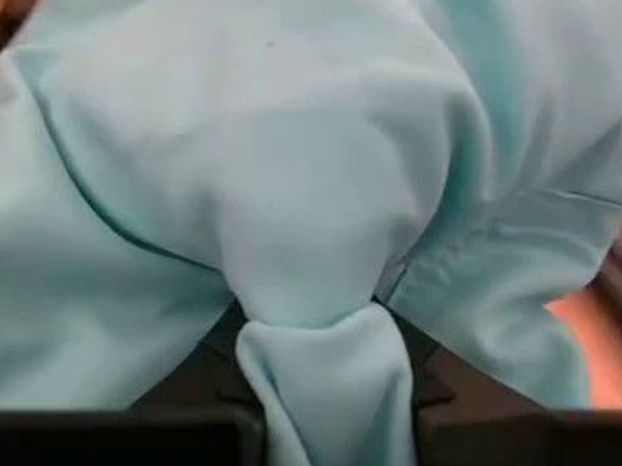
[request] Does the surface at (x=71, y=342) or the surface at (x=195, y=419) sit farther from the camera?
[reply] the surface at (x=71, y=342)
[request] depth check: the surface at (x=542, y=213) vs the surface at (x=211, y=265), which is farther
[reply] the surface at (x=542, y=213)
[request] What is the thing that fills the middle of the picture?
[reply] It is a piece of smooth, pale blue-green fabric, bunched up and folded.
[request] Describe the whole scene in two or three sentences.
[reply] A close-up view shows light teal fabric gathered between the dark jaws of a gripper, with a fold of it hanging down through the middle. The cloth spreads out in soft folds and covers most of the view. Small patches of an orange surface and dark areas show around its edges.
[request] The surface at (x=542, y=213) and the teal garment @ (x=321, y=358): distance? (Unit: millimeters)
[reply] 84 mm
[request] what depth is the teal garment @ (x=321, y=358) at
(Unit: millimeters)
[reply] 76 mm
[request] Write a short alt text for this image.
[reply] Pale teal cloth bunched in a dark gripper
